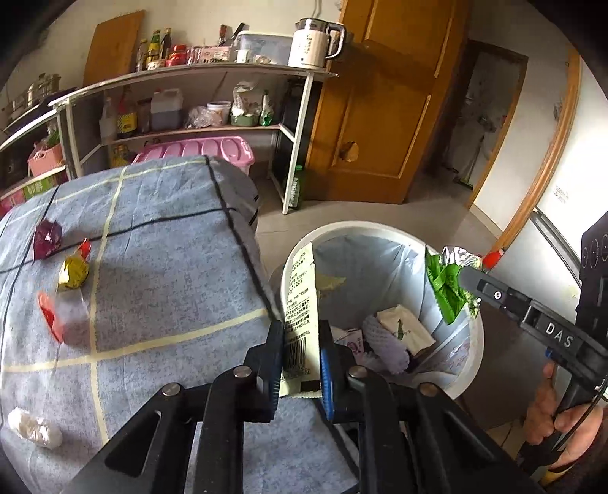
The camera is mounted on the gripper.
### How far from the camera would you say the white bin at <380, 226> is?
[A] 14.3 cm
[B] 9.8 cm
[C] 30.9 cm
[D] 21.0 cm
[C] 30.9 cm

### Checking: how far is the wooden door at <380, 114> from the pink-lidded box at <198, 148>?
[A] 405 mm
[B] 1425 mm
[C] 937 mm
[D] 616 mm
[C] 937 mm

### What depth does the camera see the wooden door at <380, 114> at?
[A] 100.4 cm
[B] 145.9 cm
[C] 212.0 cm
[A] 100.4 cm

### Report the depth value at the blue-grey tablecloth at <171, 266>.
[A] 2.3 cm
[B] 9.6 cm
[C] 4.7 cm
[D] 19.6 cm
[D] 19.6 cm

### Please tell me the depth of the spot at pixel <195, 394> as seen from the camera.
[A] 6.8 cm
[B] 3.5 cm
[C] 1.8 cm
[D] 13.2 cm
[A] 6.8 cm

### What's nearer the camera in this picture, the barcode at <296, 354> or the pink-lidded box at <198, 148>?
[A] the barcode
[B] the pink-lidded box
[A] the barcode

